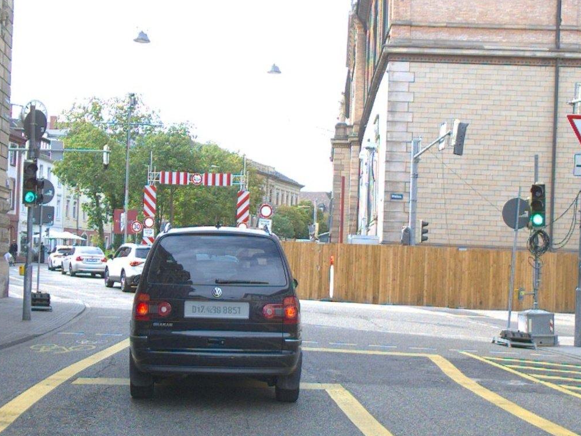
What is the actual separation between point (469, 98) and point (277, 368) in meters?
31.4

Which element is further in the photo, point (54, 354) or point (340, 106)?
point (340, 106)

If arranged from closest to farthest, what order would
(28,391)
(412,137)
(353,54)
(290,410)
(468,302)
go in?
1. (290,410)
2. (28,391)
3. (468,302)
4. (412,137)
5. (353,54)

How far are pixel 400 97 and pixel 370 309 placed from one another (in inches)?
511

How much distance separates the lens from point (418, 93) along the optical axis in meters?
38.7

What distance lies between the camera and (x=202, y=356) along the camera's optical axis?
859cm

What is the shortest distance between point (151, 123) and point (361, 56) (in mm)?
16347

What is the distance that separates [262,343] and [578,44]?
109 feet

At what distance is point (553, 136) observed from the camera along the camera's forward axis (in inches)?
1514

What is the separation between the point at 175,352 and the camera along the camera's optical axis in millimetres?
8699

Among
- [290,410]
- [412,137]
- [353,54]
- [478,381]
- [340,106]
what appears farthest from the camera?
[353,54]

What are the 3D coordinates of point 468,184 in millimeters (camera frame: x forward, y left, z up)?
(38642, -7185, 1272)

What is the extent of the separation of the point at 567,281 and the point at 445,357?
64.6 ft

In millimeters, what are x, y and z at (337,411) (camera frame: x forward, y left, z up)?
(9259, -462, -1825)

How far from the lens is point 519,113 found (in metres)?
38.8

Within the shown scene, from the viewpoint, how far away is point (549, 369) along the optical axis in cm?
1397

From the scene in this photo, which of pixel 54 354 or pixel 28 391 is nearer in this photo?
pixel 28 391

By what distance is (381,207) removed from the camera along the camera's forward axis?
1603 inches

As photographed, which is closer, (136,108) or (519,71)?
(519,71)

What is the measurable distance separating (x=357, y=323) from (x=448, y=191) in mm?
17193

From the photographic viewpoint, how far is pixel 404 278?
109 feet

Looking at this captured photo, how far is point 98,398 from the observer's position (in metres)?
9.43

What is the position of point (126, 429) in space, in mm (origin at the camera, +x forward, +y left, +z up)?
(7807, 1385, -1705)
